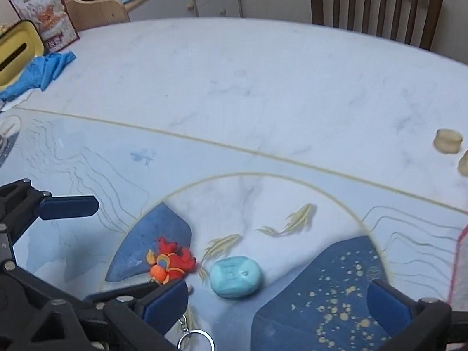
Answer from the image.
**Question:** Of the right or left border of the picture, which does the blue cloth at column 41, row 69 sit nearer to?
**Answer:** Left.

**Question:** For someone behind the camera facing the same way, is the blue cloth at column 41, row 69 on their left-hand side?
**Answer:** Yes.

